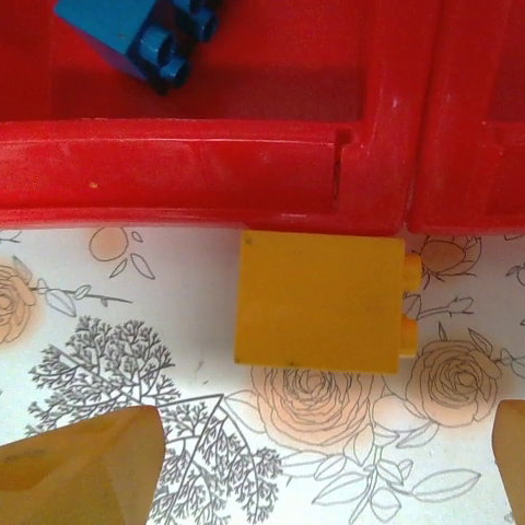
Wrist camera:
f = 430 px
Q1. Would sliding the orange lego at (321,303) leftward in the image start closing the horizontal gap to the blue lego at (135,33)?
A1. yes

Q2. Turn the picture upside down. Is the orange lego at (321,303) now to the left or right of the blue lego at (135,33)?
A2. left

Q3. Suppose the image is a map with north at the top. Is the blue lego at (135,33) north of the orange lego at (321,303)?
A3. yes

